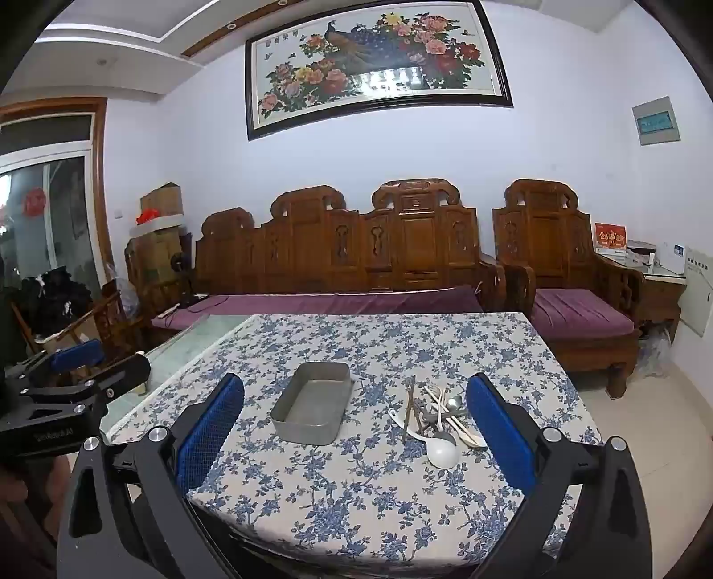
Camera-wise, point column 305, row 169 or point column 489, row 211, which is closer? point column 489, row 211
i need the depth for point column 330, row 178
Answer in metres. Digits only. 1.63
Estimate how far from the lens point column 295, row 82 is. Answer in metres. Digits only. 1.43
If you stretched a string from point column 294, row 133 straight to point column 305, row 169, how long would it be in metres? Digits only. 0.28
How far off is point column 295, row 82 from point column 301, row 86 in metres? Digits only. 0.06
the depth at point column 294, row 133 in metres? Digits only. 1.58
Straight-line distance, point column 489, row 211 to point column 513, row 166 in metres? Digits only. 0.34
